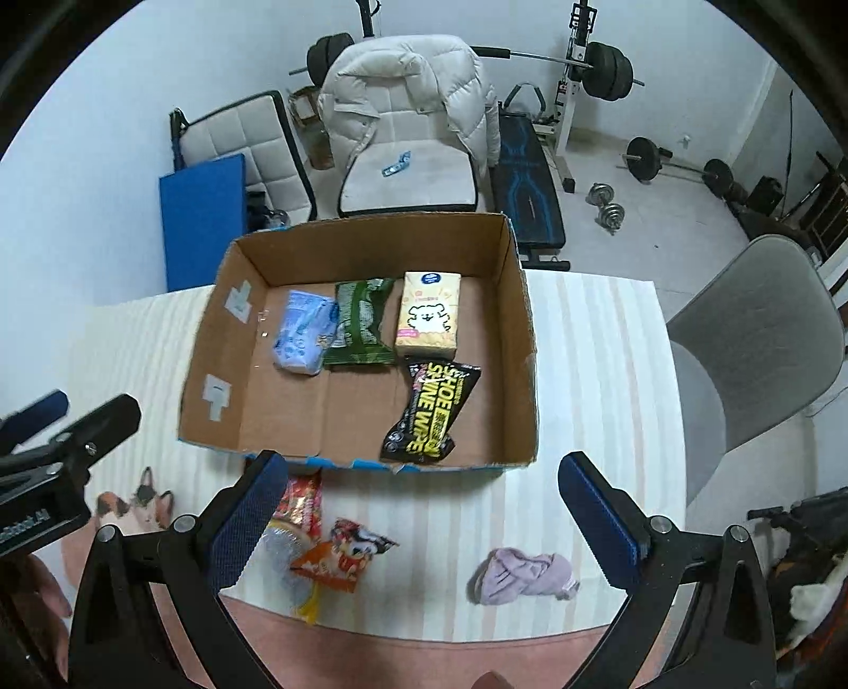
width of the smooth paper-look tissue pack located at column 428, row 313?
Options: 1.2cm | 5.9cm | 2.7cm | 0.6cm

5.9cm

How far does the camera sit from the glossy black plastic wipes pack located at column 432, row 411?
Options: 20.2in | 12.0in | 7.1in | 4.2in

12.0in

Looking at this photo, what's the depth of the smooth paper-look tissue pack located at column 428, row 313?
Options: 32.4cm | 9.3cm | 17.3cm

32.4cm

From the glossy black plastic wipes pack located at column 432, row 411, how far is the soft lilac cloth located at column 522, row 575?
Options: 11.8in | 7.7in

7.7in

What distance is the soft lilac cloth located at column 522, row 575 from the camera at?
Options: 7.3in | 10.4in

10.4in

